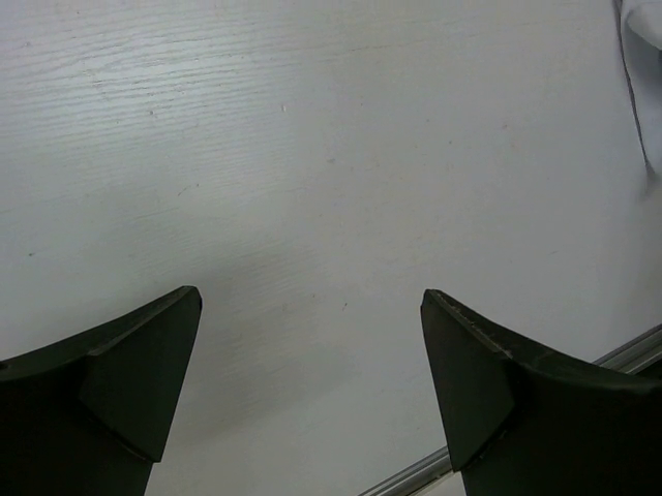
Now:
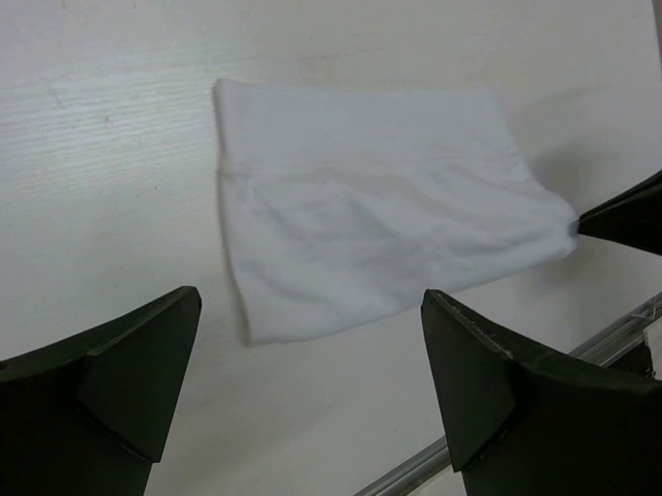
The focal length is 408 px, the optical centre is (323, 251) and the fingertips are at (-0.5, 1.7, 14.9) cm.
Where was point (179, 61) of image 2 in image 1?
[225, 51]
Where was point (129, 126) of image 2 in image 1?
[174, 120]
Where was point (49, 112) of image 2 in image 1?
[94, 104]
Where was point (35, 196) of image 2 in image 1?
[80, 192]
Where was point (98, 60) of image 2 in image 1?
[144, 49]
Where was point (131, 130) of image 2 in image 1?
[176, 125]
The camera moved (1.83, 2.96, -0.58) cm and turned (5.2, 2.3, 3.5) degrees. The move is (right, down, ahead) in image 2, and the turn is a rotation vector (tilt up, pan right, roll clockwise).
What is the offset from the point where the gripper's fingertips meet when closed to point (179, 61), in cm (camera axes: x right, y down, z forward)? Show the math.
Same point in image 1: (225, 51)
Lens distortion: small
Without the rotation = (225, 51) rotated by (-5.2, -2.3, -3.5) degrees = (201, 100)
Shift in y = 100 - 61 = 39 px
Pixels from centre = 100 - 251 = -151 px
Depth = (focal length * move down - pixels from centre * move ahead) / shift = (408 * 2.96 - (-151) * (-0.58)) / 39 = (1207.68 - 87.58) / 39 = 1120.1 / 39 = 28.7 cm
Right of the camera ~ -10.2 cm
Down from the camera ~ -13.6 cm
Offset = (right, down, depth) - fingertips = (-10.2, -13.6, 28.7) - (-0.5, 1.7, 14.9) = (-9.7, -15.3, 13.8) cm
Is that point where the fingertips would close? no
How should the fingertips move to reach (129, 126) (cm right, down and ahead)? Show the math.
Same point in image 1: (174, 120)
Lens distortion: small
Without the rotation = (174, 120) rotated by (-5.2, -2.3, -3.5) degrees = (152, 168)
Shift in y = 168 - 126 = 42 px
Pixels from centre = 168 - 251 = -83 px
Depth = (focal length * move down - pixels from centre * move ahead) / shift = (408 * 2.96 - (-83) * (-0.58)) / 42 = (1207.68 - 48.14) / 42 = 1159.54 / 42 = 27.6 cm
Right of the camera ~ -13.2 cm
Down from the camera ~ -8.6 cm
Offset = (right, down, depth) - fingertips = (-13.2, -8.6, 27.6) - (-0.5, 1.7, 14.9) = (-12.7, -10.3, 12.7) cm
Is that point where the fingertips would close? no
